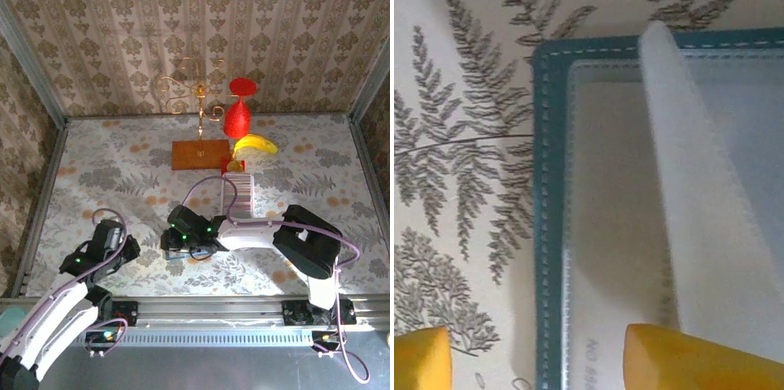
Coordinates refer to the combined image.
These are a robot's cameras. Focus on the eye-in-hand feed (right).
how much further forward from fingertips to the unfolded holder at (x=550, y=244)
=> Close to 3.0 cm.
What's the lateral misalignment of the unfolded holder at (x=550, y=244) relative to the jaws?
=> 0.4 cm right to line up with the unfolded holder at (x=550, y=244).
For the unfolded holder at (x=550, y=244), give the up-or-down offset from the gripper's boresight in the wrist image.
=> 0.5 cm up.
